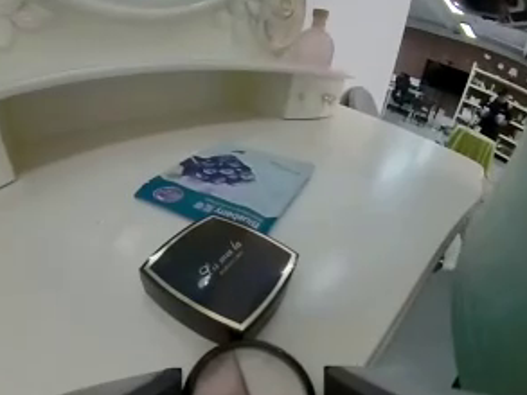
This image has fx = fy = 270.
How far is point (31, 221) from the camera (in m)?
0.17
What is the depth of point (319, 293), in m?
0.15
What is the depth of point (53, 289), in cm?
13.3
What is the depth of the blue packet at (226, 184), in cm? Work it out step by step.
Physical size ≈ 12.5 cm
Opposite edges: (161, 173), (295, 197)
Apparent size = √((295 − 161)² + (197 − 173)²) = 136 px
Depth = focal length × physical size ÷ apparent size = 270 × 12.5 ÷ 136 = 24.8 cm
